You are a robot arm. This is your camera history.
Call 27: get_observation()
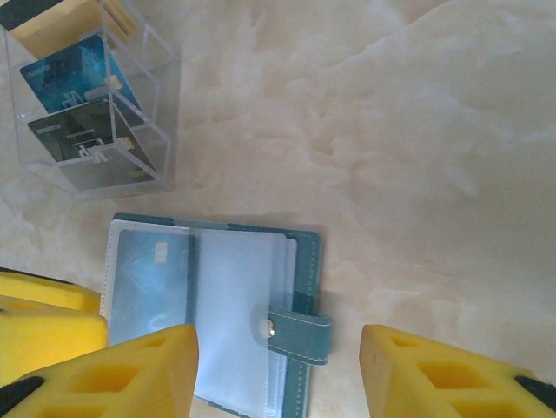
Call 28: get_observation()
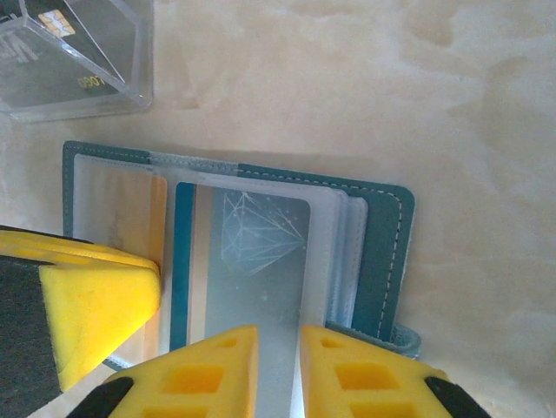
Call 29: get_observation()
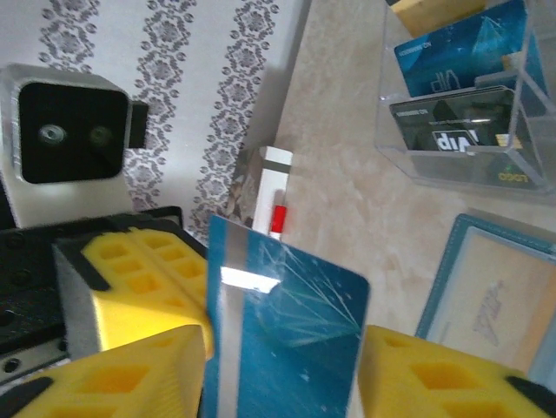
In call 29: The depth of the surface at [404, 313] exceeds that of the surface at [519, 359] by 8.7 centimeters.
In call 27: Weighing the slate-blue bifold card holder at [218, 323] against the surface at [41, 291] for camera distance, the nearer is the surface at [41, 291].
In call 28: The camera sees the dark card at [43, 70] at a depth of 14.0 centimeters.
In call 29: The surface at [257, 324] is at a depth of 9.2 centimeters.
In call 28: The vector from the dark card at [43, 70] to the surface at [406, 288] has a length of 16.2 centimeters.
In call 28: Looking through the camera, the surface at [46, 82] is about 14.7 centimeters away.
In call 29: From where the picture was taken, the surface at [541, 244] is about 16.7 centimeters away.
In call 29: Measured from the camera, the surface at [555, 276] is 15.7 centimeters away.
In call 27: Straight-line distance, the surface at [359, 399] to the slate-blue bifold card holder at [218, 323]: 8.1 centimeters.
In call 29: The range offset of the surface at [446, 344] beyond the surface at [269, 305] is 11.7 centimeters.
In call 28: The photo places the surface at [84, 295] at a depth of 9.8 centimeters.
